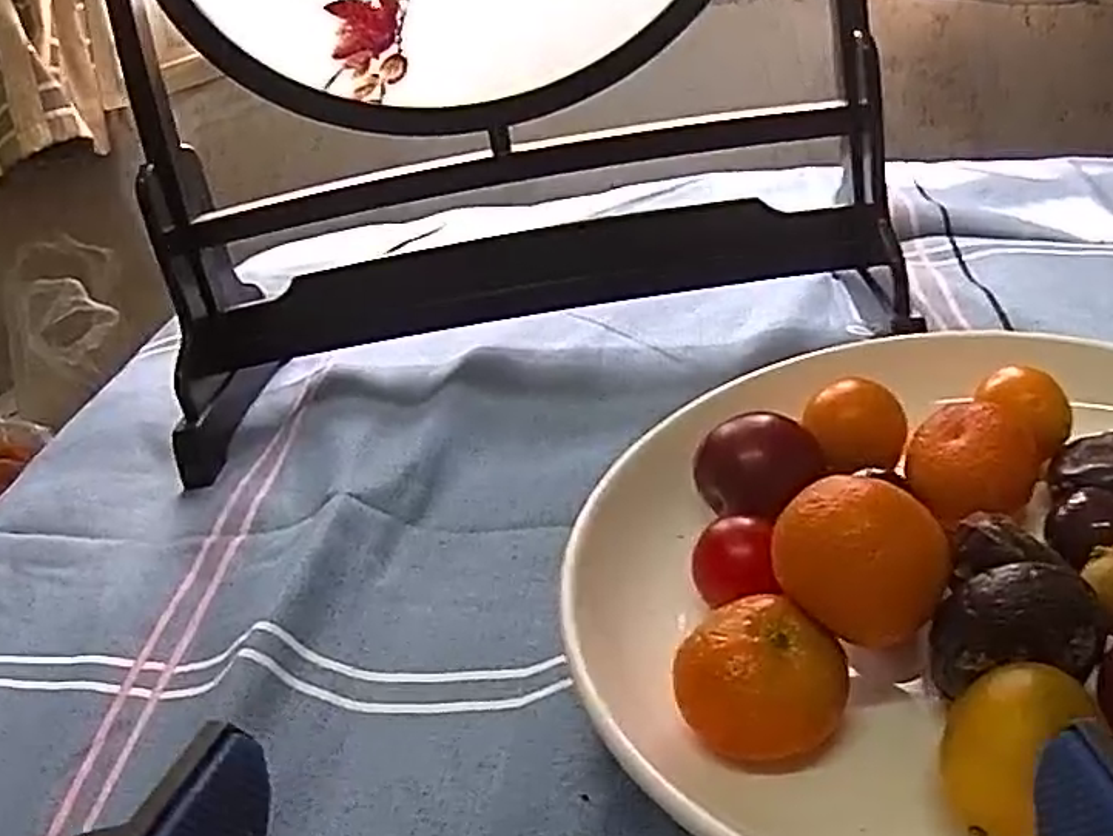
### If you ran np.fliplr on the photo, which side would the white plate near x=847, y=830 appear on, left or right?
left

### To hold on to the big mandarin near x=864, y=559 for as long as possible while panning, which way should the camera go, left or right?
right

